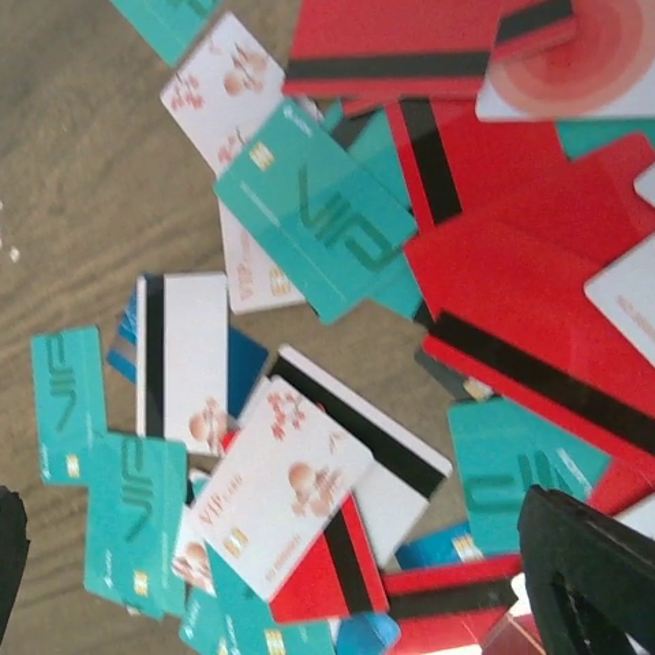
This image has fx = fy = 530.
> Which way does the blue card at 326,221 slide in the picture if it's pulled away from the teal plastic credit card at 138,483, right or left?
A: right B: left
A
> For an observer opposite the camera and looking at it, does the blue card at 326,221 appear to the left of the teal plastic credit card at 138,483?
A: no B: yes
B
